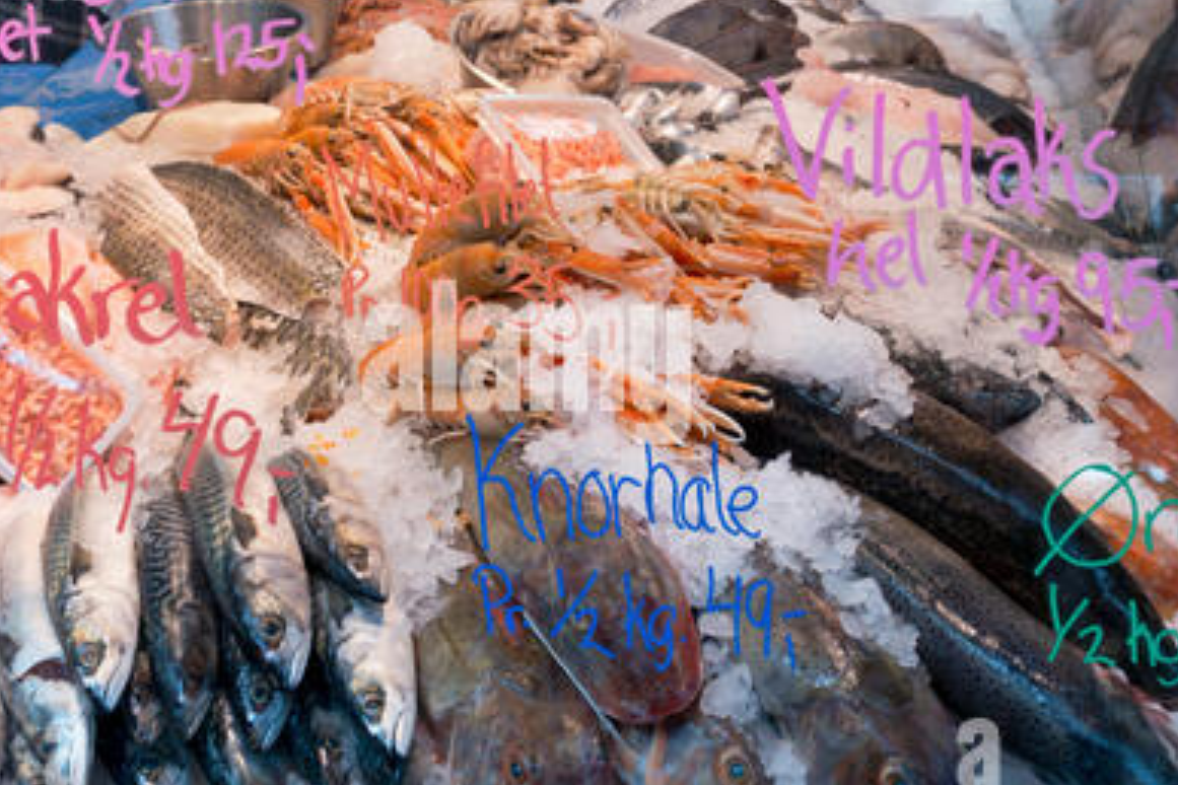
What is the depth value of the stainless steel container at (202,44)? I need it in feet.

6.3 ft

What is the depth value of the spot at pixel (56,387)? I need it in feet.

6.1 ft

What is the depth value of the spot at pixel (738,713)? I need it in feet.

6.0 ft

